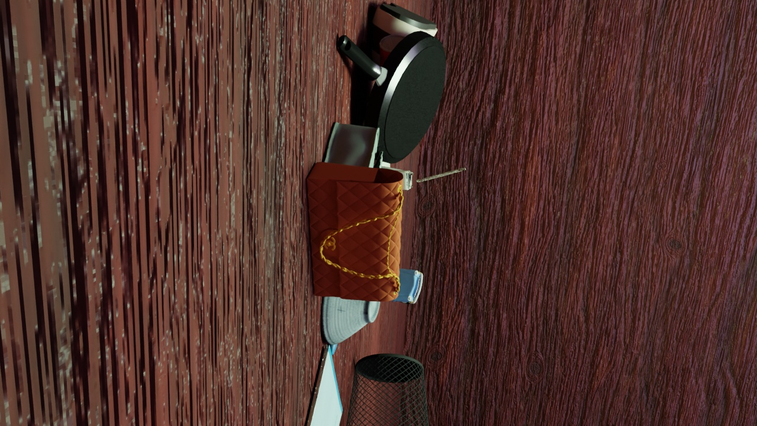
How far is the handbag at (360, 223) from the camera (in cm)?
65.9
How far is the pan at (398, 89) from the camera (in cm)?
85.4
